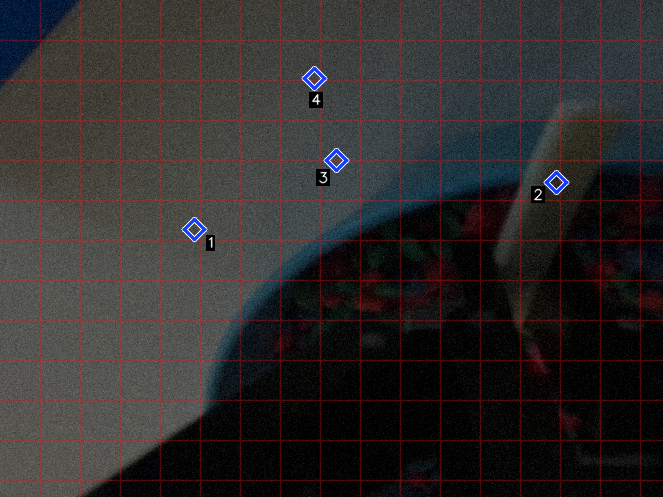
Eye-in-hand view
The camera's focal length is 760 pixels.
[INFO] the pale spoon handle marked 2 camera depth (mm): 133
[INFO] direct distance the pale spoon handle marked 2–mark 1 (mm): 130
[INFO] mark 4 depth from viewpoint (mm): 195
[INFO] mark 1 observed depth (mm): 233
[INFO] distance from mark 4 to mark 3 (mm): 25
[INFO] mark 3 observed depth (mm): 210
